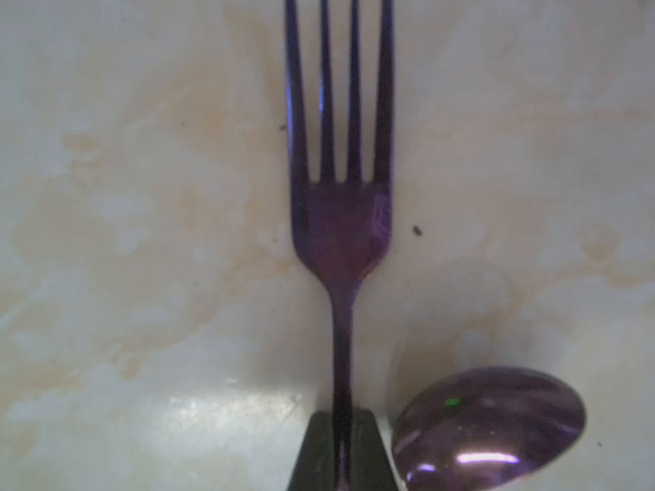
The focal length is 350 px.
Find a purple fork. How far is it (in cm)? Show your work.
Pixel: (340, 212)
Edges: (292, 230), (391, 229)
Size in pixels = √((391 - 292)² + (230 - 229)²) = 99 px
True size ≈ 2.3 cm
Depth = focal length × true size / size in pixels = 350 × 2.3 / 99 = 8.1 cm
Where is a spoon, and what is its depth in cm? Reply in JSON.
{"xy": [492, 421], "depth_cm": 8.6}
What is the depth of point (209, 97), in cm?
7.6
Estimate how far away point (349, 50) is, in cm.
7.6
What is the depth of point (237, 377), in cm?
9.1
